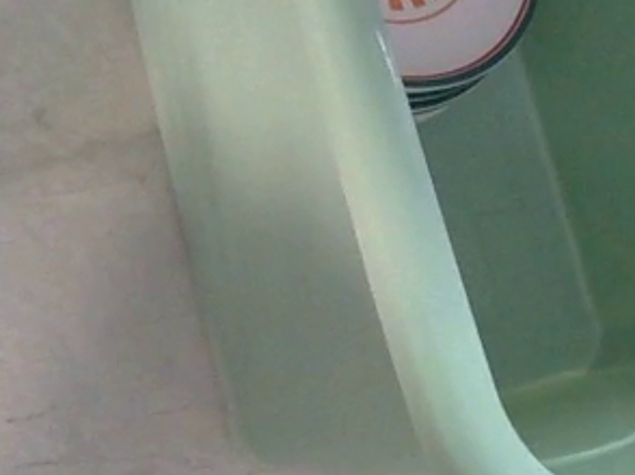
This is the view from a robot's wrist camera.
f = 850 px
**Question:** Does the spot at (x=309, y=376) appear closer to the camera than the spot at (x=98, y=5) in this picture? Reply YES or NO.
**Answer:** YES

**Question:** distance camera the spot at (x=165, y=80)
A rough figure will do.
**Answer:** about 33 cm

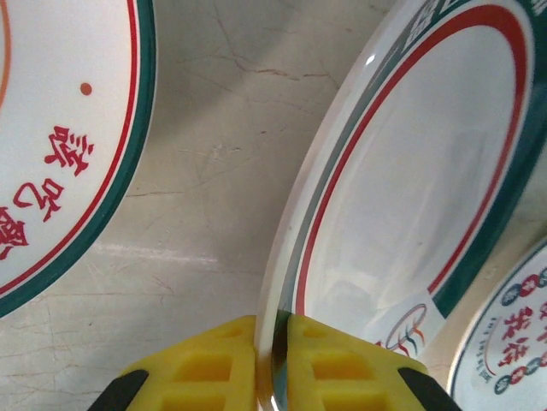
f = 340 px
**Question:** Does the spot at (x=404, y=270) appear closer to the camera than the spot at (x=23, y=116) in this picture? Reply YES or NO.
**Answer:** NO

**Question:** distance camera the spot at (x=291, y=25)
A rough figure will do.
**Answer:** about 11 cm

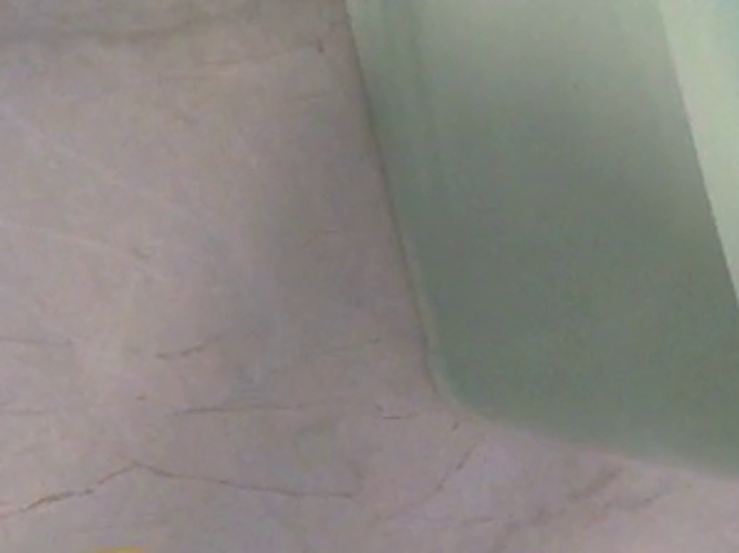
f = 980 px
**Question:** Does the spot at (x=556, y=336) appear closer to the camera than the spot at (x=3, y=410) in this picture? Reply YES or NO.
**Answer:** YES

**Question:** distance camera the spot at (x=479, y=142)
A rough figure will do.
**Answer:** about 22 cm

